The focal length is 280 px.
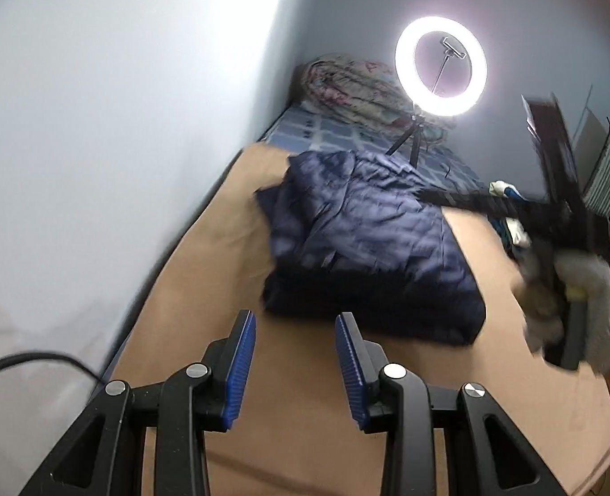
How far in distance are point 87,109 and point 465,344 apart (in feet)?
1.52

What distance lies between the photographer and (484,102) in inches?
46.93

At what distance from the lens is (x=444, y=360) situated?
283 millimetres

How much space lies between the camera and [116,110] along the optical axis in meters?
0.15

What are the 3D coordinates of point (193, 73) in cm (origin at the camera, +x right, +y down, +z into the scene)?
(-12.3, -19.8, 24.4)

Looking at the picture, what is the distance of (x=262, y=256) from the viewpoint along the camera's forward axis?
339 mm

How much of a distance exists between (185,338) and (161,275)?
84 millimetres

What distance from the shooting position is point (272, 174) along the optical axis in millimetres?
509

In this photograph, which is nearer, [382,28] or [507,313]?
[507,313]

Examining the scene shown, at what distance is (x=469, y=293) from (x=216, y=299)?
0.956 ft

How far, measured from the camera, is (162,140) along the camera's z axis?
0.24 meters

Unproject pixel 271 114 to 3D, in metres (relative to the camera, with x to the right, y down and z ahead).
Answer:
(-0.102, -0.423, 0.790)

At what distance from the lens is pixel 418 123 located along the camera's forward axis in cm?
61.5

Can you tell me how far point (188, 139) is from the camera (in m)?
0.30

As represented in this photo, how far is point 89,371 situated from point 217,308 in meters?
0.15

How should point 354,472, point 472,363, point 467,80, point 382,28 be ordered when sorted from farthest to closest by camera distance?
point 382,28 → point 467,80 → point 472,363 → point 354,472

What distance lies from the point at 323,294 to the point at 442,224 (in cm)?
23.4

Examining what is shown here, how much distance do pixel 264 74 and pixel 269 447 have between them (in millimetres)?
674

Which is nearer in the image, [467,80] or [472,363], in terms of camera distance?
[472,363]

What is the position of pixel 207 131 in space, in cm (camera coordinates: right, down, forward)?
(-13.8, -16.7, 34.9)

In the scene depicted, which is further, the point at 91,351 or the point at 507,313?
the point at 507,313

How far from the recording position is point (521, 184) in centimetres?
141.4

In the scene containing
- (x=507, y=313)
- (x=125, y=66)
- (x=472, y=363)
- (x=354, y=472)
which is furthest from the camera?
(x=507, y=313)
